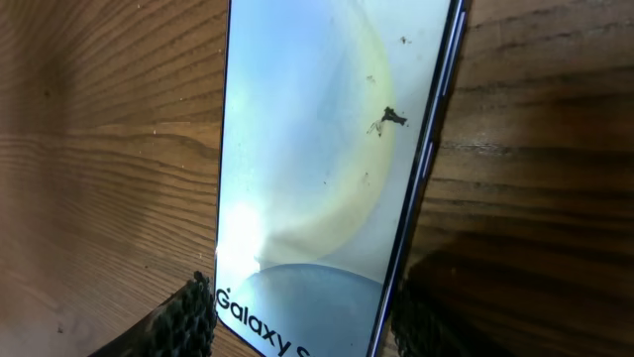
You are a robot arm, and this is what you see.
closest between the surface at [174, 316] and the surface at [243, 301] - The surface at [174, 316]
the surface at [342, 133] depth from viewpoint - 0.09 metres
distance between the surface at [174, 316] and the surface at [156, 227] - 0.12 metres
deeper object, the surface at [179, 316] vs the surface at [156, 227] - The surface at [156, 227]
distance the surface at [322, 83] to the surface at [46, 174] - 0.28 metres
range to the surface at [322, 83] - 0.09 metres
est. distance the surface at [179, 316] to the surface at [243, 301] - 0.06 metres
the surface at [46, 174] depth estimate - 0.26 metres
